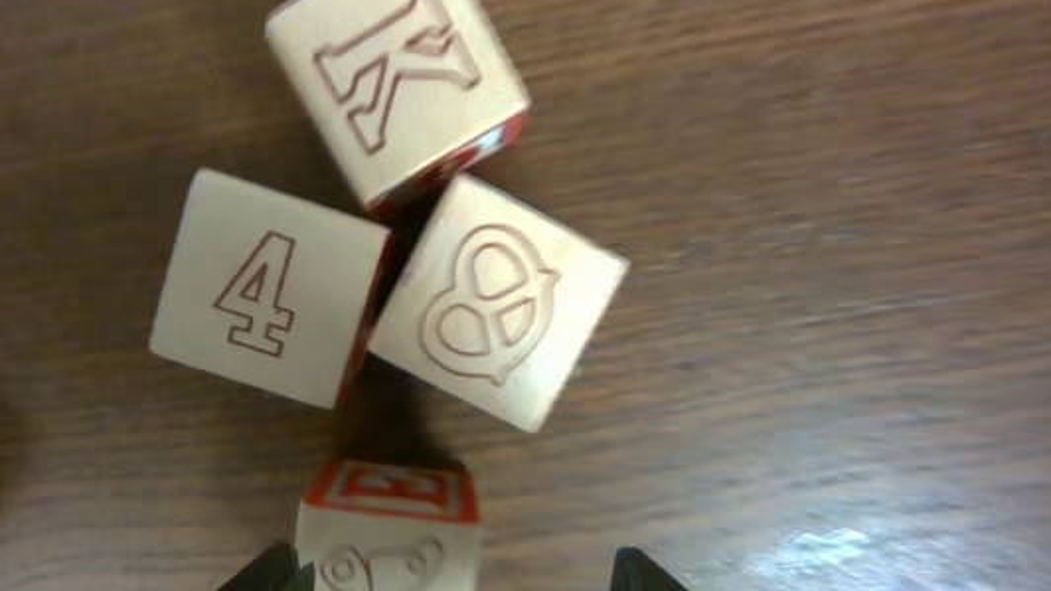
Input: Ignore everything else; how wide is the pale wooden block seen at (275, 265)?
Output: Approximately 0.031 m.
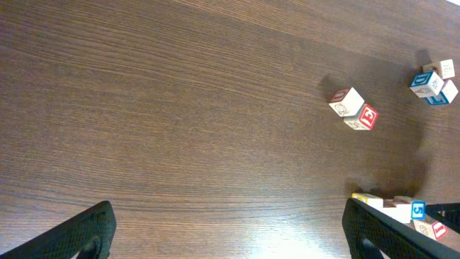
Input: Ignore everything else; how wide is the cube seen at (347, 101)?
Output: Approximately 0.040 m.
